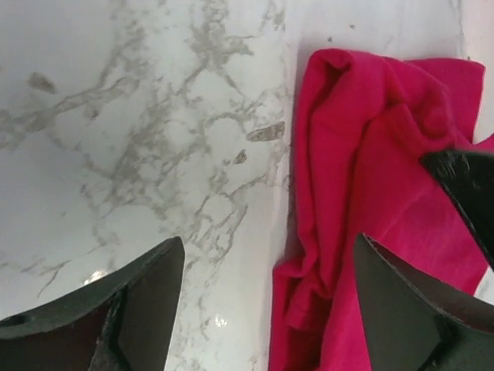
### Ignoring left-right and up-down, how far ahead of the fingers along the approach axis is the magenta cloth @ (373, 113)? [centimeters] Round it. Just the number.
9

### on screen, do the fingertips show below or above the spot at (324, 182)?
below

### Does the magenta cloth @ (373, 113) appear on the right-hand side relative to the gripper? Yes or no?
yes

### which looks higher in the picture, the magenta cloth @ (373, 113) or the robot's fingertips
the magenta cloth @ (373, 113)

